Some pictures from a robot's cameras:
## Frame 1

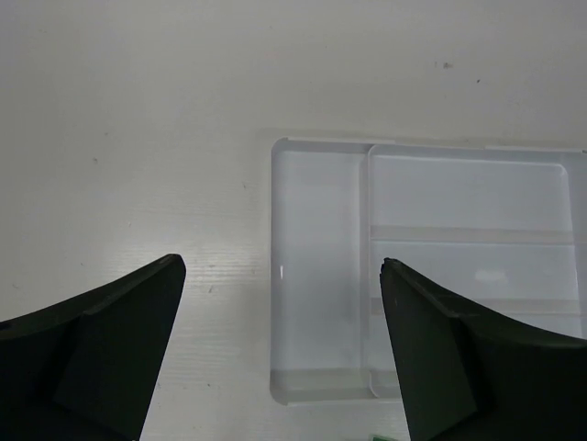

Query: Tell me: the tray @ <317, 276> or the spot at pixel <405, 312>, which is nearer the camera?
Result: The spot at pixel <405, 312>.
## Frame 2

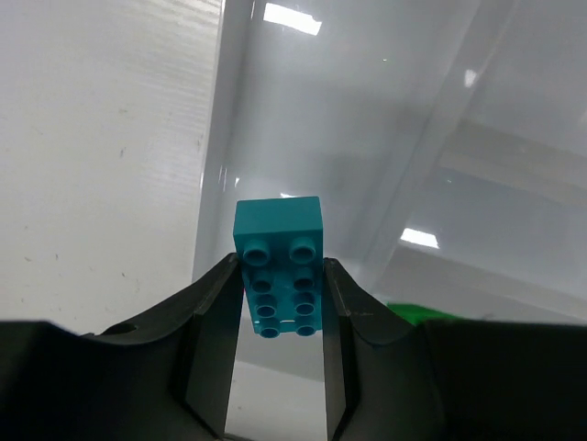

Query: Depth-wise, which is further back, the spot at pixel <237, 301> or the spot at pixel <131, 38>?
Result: The spot at pixel <131, 38>.
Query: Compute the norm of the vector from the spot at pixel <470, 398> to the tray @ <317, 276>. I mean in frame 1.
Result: ~32.9 centimeters.
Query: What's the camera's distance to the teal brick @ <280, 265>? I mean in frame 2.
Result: ~13.6 centimeters.
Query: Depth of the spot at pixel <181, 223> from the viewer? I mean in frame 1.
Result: ~39.8 centimeters.
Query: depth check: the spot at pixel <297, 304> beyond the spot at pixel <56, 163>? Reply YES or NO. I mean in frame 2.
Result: NO.
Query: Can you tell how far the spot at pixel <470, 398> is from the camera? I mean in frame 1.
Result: ~7.2 centimeters.
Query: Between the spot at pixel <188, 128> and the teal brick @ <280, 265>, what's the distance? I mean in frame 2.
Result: ~11.4 centimeters.
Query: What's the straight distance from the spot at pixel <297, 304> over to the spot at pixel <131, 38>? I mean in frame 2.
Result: ~16.0 centimeters.
